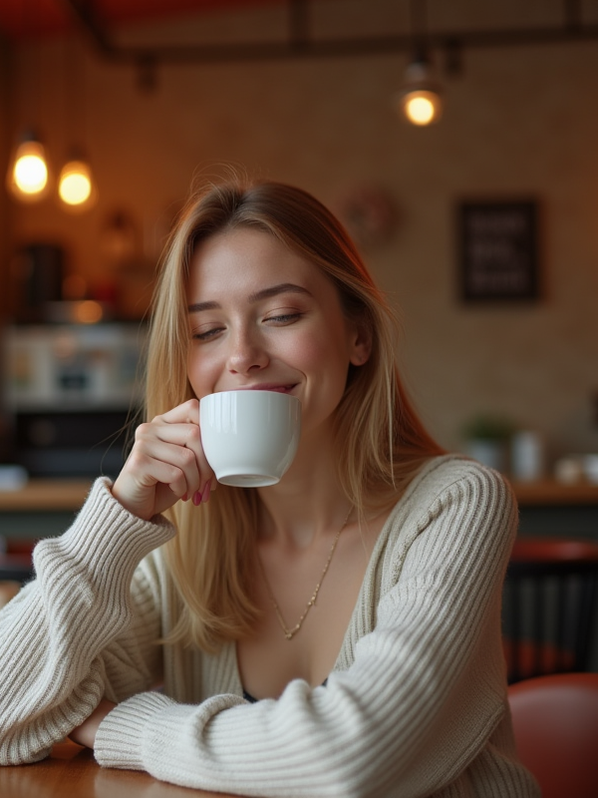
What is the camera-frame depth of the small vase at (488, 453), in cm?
572.7
